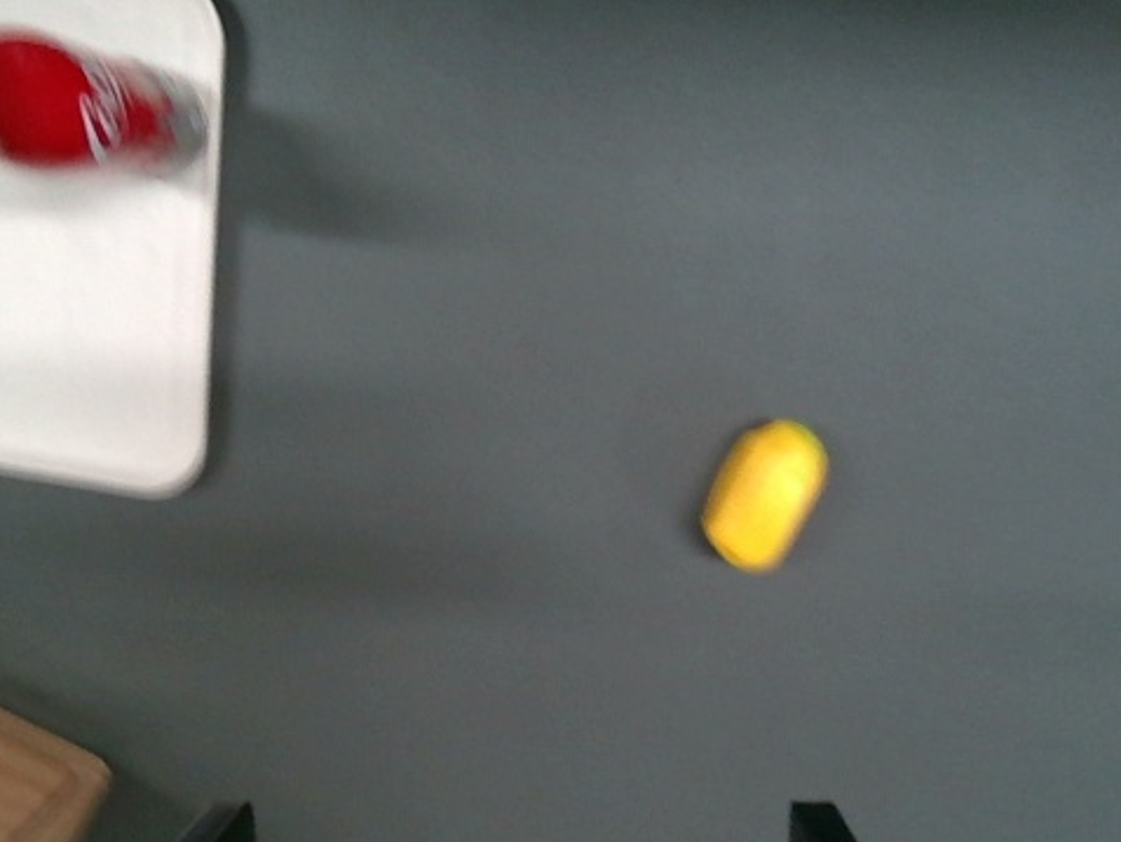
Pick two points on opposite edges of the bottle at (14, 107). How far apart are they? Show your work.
Real size ≈ 4.6 cm
Edges: (1, 155), (36, 33)
Size in pixels = √((36 − 1)² + (155 − 33)²) = 127 px
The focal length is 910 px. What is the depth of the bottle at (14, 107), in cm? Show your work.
Depth = focal length × real size ÷ size in pixels = 910 × 4.6 ÷ 127 = 33.0 cm
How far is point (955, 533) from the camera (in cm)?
51.7
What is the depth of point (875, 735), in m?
0.56
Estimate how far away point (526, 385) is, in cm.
48.8
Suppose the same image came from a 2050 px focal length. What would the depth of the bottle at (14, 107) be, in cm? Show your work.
Depth = focal length × real size ÷ size in pixels = 2050 × 4.6 ÷ 127 = 74.3 cm
